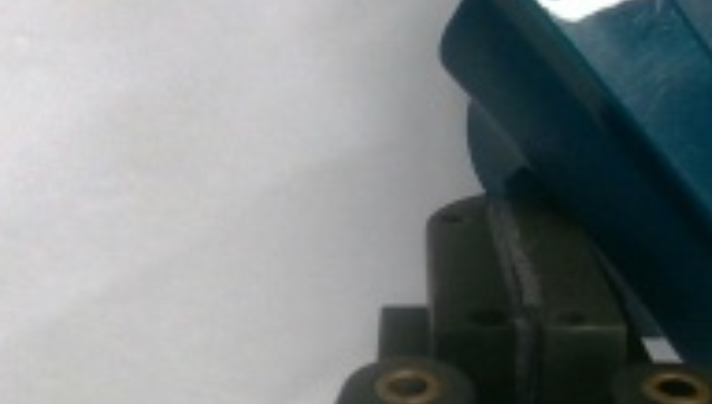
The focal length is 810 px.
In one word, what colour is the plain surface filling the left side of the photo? White
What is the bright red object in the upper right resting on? That object is blue, not red.
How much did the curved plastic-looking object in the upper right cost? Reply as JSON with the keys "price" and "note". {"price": null, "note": "The price can't be told from the photo."}
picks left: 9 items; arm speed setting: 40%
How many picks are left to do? There are 9 items left to pick.
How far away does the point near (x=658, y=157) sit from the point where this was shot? 8.3 centimeters
